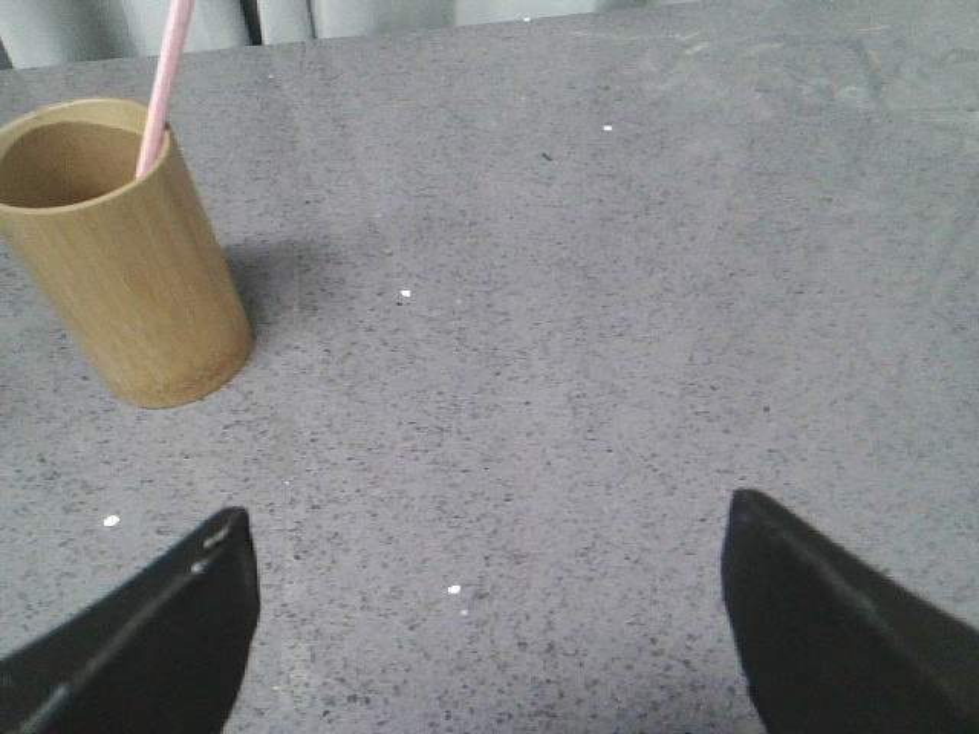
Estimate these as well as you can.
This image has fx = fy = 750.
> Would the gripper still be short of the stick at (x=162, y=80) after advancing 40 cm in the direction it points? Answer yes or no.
no
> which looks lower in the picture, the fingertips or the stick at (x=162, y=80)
the fingertips
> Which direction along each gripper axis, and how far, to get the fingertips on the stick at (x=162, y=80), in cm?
left 13.4 cm; up 6.5 cm; forward 22.5 cm
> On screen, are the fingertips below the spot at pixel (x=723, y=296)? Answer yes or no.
yes
